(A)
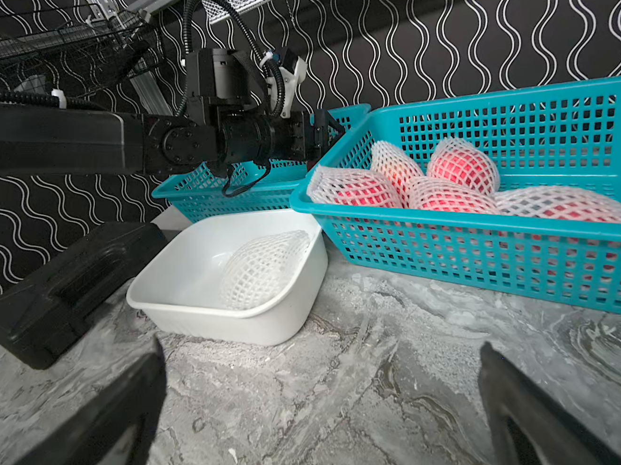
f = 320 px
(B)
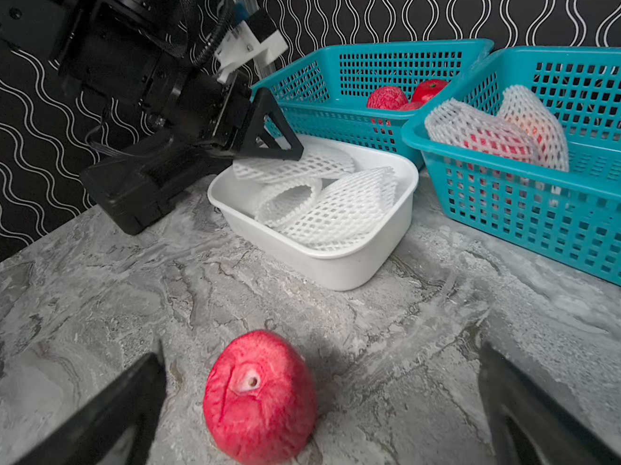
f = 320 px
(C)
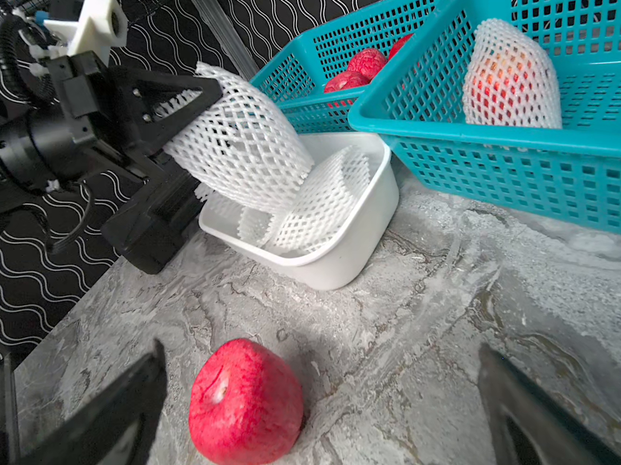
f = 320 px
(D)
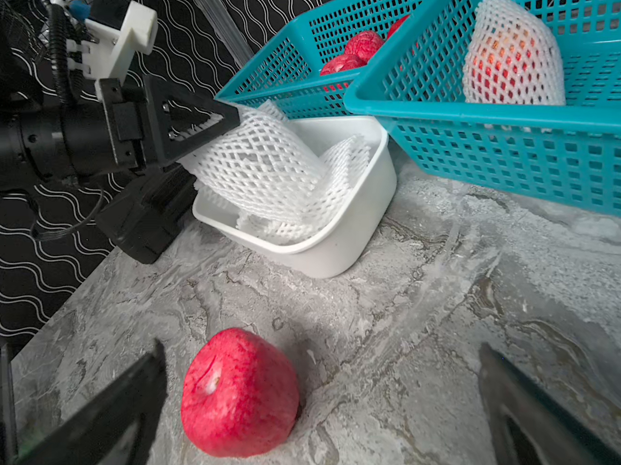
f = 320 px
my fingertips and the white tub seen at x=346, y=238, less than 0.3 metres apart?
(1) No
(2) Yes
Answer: (2) Yes
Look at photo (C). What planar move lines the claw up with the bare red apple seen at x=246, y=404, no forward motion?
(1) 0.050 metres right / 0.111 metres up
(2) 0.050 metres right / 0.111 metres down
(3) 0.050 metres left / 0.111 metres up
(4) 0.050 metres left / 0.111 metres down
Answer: (4) 0.050 metres left / 0.111 metres down
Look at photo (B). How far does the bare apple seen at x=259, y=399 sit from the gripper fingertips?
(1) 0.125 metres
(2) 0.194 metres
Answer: (1) 0.125 metres
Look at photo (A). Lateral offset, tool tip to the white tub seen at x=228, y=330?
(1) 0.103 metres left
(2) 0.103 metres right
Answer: (1) 0.103 metres left
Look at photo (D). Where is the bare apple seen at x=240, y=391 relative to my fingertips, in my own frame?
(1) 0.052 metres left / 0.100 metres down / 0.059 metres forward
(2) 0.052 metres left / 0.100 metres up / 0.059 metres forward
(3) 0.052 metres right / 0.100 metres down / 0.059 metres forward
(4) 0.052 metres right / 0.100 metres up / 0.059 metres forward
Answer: (1) 0.052 metres left / 0.100 metres down / 0.059 metres forward
